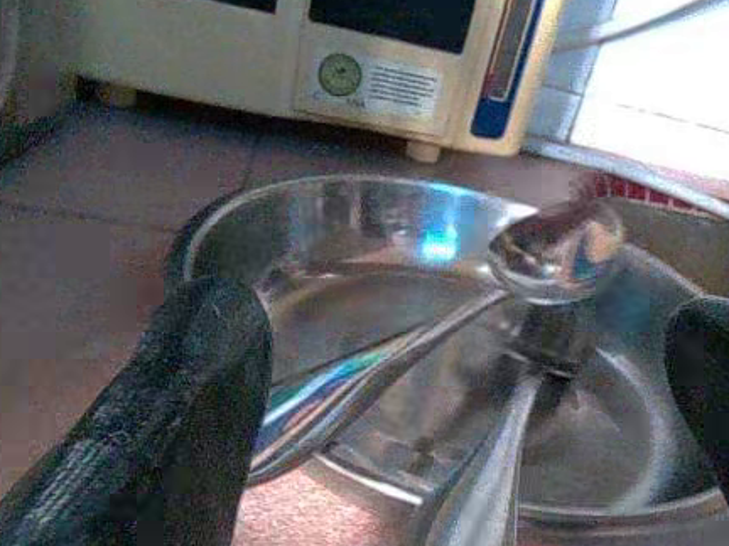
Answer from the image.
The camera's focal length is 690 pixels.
Q1. Please tell me the depth of pixel (257,213) as seen from the camera. Answer in a sentence.
A1. Seen from the camera, pixel (257,213) lies at a depth of 20.6 cm.

Q2. which is nearer, pixel (238,253) or pixel (85,462)
Answer in a sentence.
A2. Checking pixel (238,253) against pixel (85,462), the one with less depth is pixel (85,462).

Q3. Compare the depth of pixel (179,533) and pixel (316,39); which is closer to the camera? Answer in a sentence.
A3. Comparing how far pixel (179,533) and pixel (316,39) are from the camera, the nearer is pixel (179,533).

Q4. the depth at pixel (306,46)? Answer in a sentence.
A4. Seen from the camera, pixel (306,46) lies at a depth of 30.2 cm.

Q5. From where this photo was taken, how far away is pixel (176,149)? Answer in a sentence.
A5. Looking through the camera, pixel (176,149) is about 30.4 cm away.

